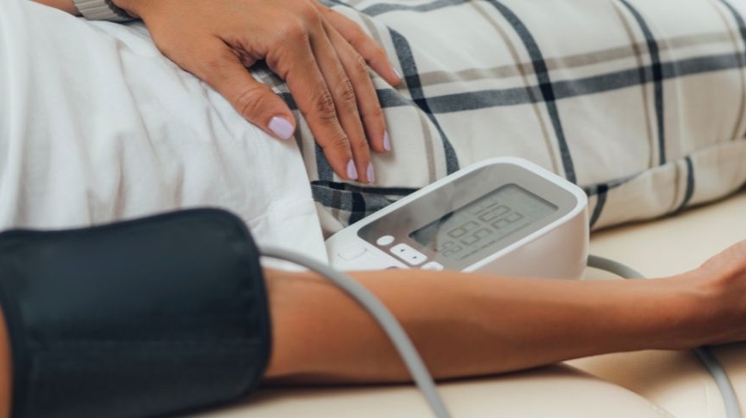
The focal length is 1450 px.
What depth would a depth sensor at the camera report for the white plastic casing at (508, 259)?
69.7cm
